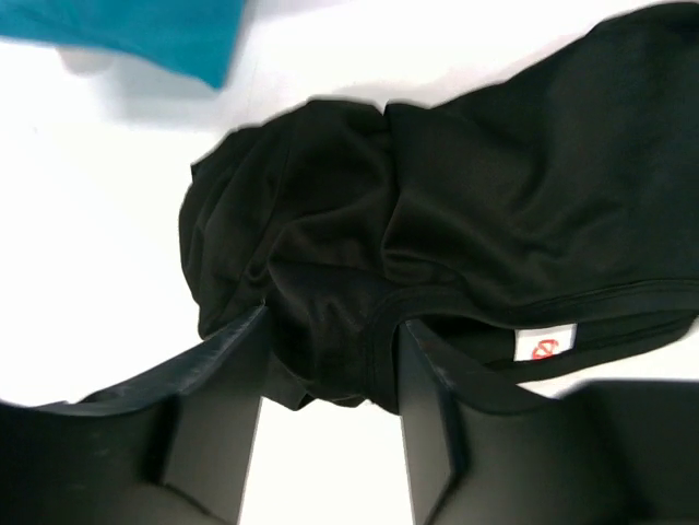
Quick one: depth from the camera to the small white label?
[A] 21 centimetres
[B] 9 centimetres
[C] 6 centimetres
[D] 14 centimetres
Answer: [A] 21 centimetres
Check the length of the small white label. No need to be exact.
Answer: 3 centimetres
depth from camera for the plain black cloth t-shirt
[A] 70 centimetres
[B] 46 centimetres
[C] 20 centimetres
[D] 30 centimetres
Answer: [C] 20 centimetres
